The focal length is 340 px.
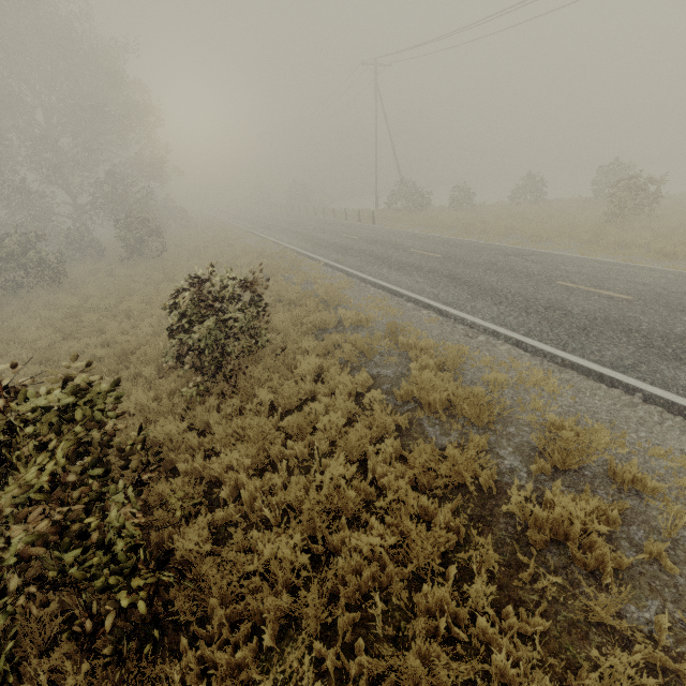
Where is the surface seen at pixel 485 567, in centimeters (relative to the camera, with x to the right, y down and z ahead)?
(142, 224, 342)

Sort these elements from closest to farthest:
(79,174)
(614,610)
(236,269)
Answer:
(614,610)
(236,269)
(79,174)

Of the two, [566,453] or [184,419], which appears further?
[184,419]

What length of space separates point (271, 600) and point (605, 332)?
8.08 metres

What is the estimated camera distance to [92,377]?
3387 mm

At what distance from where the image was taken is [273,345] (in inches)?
356

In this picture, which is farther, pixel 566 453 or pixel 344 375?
pixel 344 375

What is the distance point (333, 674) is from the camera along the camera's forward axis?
10.4 ft

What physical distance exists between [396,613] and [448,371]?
443 cm

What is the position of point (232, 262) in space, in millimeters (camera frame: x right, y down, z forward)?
(-6024, -4394, 18625)

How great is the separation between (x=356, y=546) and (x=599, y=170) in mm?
29683

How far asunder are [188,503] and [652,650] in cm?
489

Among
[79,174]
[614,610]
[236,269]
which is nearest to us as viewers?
[614,610]

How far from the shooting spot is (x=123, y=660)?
3.01 metres

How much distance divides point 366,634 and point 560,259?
1351 cm

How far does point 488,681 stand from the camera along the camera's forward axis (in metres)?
3.03

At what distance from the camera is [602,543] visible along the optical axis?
3.79 metres

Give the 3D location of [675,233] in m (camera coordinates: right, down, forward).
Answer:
(14.29, -4.72, 14.73)

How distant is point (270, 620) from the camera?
3.41m

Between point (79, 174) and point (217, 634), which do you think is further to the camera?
point (79, 174)

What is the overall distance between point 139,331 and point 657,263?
1741 cm

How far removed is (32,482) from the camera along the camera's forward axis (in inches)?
104

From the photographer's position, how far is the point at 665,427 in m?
5.19
